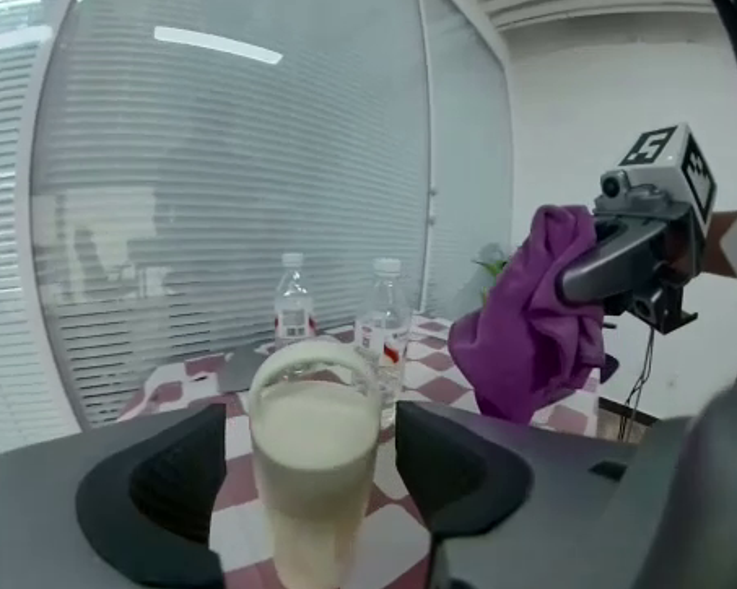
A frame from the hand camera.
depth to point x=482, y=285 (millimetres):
1388
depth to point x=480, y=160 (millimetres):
1173
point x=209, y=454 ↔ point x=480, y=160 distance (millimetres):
1491
